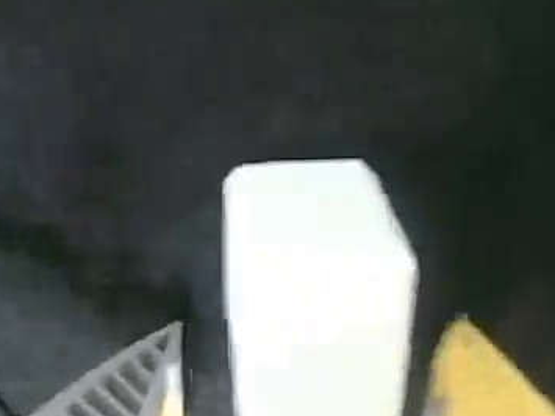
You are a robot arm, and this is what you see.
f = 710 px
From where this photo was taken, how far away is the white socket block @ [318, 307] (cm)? Depth: 9.2 cm.
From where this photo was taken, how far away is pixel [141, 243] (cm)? Depth: 11.5 cm.
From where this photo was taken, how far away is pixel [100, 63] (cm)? Depth: 10.3 cm.
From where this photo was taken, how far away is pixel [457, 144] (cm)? Depth: 11.0 cm.
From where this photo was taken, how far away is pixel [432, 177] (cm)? Depth: 11.2 cm.
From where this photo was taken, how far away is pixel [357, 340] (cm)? Depth: 9.5 cm.
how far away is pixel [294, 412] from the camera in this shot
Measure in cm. Close to 9.9 cm.
